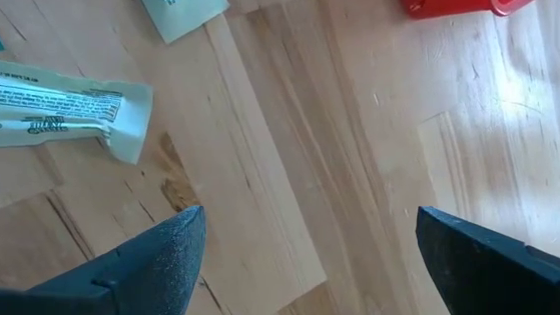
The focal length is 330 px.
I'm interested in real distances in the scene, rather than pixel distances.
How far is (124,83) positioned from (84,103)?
0.017m

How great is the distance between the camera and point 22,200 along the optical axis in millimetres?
125

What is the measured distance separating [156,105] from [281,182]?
0.069m

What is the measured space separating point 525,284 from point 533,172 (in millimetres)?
224

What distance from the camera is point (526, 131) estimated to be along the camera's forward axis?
23.3 cm

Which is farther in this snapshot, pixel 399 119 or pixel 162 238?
pixel 399 119

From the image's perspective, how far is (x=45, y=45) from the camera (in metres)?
0.126

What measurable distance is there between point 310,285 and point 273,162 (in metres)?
0.070

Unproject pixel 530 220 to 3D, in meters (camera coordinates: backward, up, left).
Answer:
(-0.240, -0.048, -0.189)

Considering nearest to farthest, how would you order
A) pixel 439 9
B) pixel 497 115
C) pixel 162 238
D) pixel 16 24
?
pixel 162 238 < pixel 16 24 < pixel 439 9 < pixel 497 115

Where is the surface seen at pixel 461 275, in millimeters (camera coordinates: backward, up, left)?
(-83, -31, -47)

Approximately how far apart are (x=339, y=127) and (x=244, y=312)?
107 millimetres

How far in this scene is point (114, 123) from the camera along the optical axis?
13.1cm

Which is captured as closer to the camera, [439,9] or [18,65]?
[18,65]

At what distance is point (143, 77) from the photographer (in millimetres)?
140

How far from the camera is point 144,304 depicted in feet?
0.225

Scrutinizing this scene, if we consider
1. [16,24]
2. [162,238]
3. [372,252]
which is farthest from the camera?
[372,252]

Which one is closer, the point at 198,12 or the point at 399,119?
the point at 198,12

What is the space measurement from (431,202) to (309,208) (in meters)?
0.086

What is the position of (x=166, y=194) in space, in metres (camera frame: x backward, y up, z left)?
(-0.145, -0.017, 0.050)

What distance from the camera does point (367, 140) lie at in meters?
0.183

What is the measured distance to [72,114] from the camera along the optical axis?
125 millimetres

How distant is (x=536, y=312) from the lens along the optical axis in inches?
2.43
